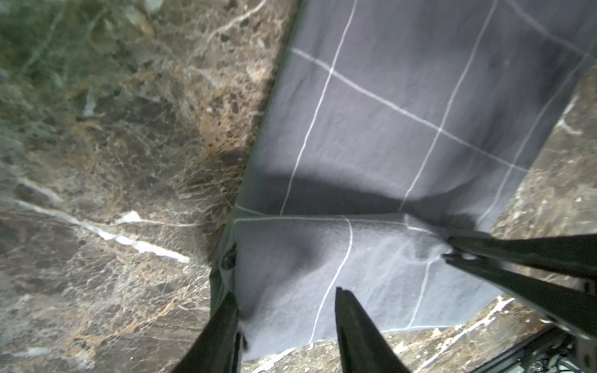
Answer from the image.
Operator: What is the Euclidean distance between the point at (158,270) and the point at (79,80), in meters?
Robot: 0.102
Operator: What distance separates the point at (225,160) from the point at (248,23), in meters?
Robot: 0.068
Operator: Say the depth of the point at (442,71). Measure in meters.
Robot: 0.121
